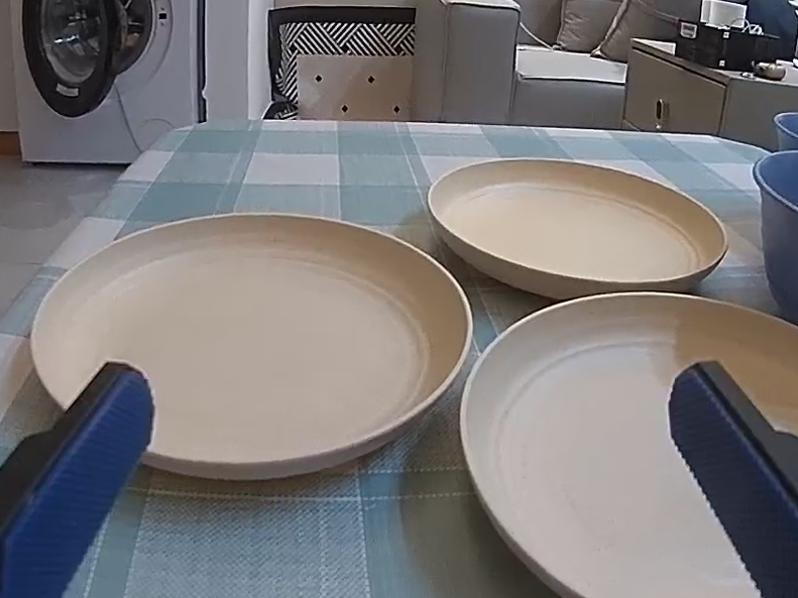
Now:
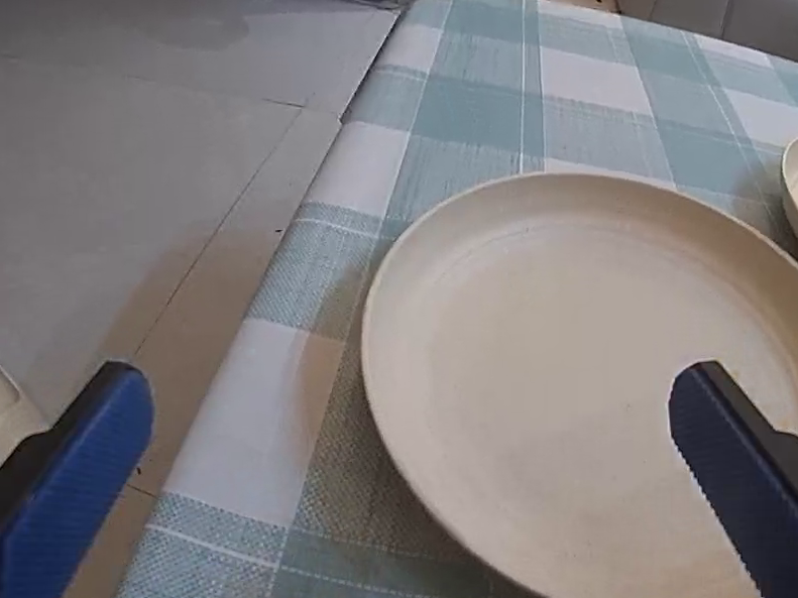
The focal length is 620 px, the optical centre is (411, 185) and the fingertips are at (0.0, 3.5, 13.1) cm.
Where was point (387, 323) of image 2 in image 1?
[59, 325]
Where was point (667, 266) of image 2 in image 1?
[310, 273]
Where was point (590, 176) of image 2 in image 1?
[244, 217]
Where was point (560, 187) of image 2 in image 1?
[219, 227]
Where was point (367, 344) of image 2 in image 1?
[36, 338]
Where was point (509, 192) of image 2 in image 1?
[173, 234]
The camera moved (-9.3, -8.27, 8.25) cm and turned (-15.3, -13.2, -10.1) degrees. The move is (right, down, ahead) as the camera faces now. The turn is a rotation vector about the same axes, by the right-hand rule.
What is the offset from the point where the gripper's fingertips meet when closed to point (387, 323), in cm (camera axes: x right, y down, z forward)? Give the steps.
In image 1: (59, 325)
Lens distortion: noticeable, but triangulation still works here
Without the rotation = (59, 325) rotated by (15.3, 13.2, 10.1) degrees = (229, 107)
Parallax in y = 107 - 323 = -216 px
Pixels from centre = 107 - 185 = -78 px
Depth = (focal length × move down - pixels from centre × move ahead) / parallax = (620 × (-8.27) - (-78) × 8.25) / (-216) = (-5127.4 - (-643.5)) / (-216) = -4483.9 / (-216) = 20.8 cm
Right of the camera = (x - centre x) × depth / focal length = (387 - 411) × 20.8 / 620 = -0.8 cm
Down from the camera = (y - centre y) × depth / focal length = (323 - 185) × 20.8 / 620 = 4.6 cm
Offset = (right, down, depth) - fingertips = (-0.8, 4.6, 20.8) - (0.0, 3.5, 13.1) = (-0.8, 1.1, 7.7) cm
Is that point where the fingertips would close? no
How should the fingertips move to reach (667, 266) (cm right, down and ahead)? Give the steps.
In image 1: (310, 273)
Lens distortion: too large to triangulate
Depth by eye ≈ 26.2 cm
Right of the camera ≈ 11.6 cm
Down from the camera ≈ 3.7 cm
Offset = (right, down, depth) - fingertips = (11.6, 3.7, 26.2) - (0.0, 3.5, 13.1) = (11.6, 0.2, 13.1) cm
Is that point where the fingertips would close? no
